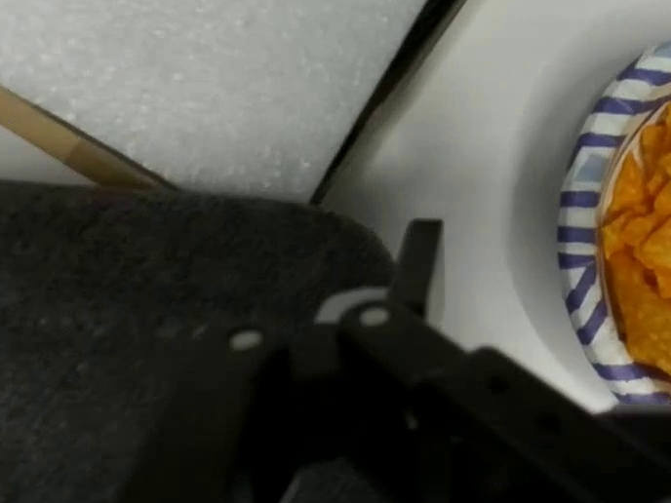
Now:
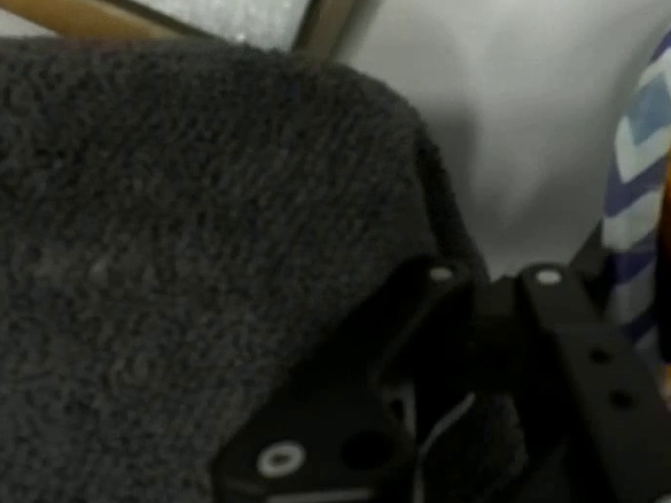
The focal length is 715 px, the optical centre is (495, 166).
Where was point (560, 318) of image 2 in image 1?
on the gripper
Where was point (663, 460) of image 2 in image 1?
on the gripper
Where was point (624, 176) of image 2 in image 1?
moved
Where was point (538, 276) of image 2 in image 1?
on the gripper
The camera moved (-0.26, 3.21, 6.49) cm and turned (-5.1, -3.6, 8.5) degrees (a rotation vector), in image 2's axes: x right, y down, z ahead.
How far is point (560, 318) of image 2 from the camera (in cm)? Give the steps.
Match in image 1: it moves with the camera, so can't triangulate
Depth by eye ~ 11.1 cm
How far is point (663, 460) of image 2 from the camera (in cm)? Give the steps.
Match in image 1: it moves with the camera, so can't triangulate
Depth by eye ~ 7.6 cm
